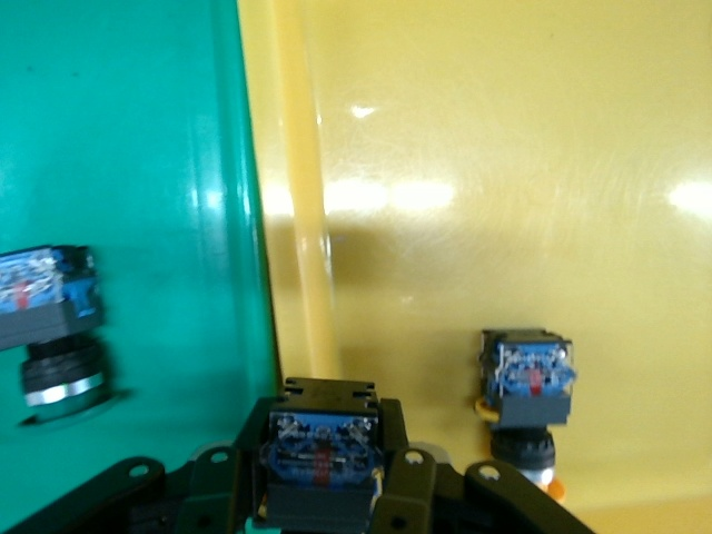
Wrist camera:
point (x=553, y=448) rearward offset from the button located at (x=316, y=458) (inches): 3
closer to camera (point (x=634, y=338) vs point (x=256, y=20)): point (x=256, y=20)
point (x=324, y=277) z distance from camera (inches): 8
